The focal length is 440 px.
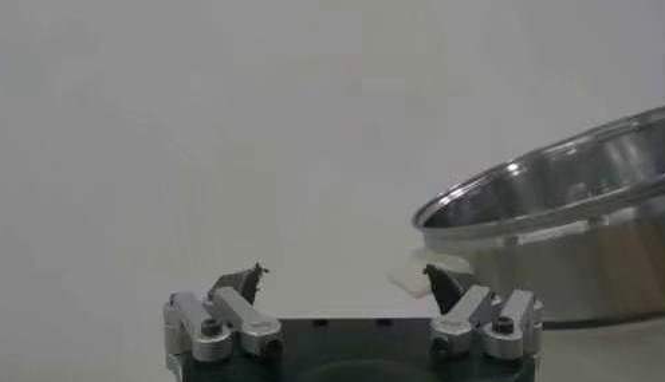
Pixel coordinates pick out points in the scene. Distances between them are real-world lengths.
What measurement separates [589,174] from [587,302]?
0.247 meters

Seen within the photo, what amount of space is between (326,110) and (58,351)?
1.726 ft

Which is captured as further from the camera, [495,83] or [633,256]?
[495,83]

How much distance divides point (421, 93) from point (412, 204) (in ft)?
0.563

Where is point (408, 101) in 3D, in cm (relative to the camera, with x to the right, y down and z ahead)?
(11.5, -13.8, 67.4)

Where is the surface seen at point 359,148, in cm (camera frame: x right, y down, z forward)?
(4.1, -6.5, 66.8)

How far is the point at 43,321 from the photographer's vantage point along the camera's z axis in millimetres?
628

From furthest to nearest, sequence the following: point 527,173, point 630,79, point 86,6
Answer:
point 630,79
point 86,6
point 527,173

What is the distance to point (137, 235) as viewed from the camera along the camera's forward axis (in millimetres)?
636

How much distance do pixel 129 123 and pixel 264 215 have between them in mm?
235

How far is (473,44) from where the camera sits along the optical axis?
0.685m

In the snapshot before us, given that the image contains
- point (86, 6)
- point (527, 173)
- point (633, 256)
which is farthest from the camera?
point (86, 6)

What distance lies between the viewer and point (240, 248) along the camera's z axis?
2.152 feet

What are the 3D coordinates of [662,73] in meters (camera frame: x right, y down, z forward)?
(0.551, -0.197, 0.736)

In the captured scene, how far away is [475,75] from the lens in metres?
0.688

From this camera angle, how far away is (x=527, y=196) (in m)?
0.472

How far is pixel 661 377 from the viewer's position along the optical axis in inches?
10.02

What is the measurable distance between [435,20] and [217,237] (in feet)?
1.532

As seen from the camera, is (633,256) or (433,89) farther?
(433,89)

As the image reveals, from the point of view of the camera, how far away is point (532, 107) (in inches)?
27.70

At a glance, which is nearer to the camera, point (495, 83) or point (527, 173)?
point (527, 173)

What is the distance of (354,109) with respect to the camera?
2.176ft

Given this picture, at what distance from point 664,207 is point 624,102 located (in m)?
0.595
